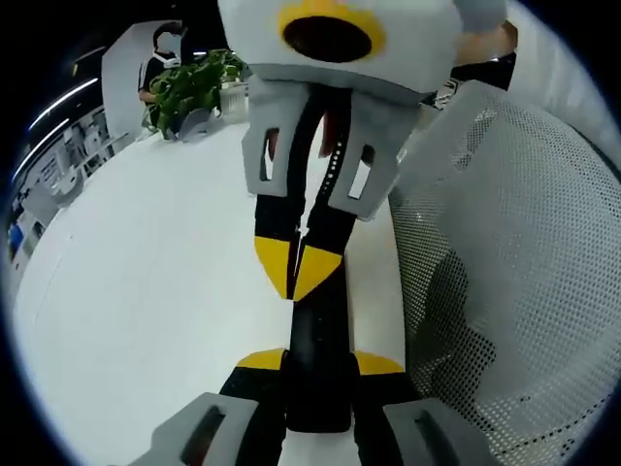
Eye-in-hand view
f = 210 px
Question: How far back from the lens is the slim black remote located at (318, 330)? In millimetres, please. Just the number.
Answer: 124

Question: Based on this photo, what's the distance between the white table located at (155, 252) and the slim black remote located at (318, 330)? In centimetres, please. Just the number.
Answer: 19.0

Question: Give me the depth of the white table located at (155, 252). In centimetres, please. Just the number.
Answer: 17.0

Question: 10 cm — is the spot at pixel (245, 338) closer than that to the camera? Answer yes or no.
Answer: No.

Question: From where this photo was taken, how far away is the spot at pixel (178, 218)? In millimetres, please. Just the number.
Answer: 207

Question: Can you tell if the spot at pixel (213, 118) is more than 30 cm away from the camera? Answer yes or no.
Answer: Yes.

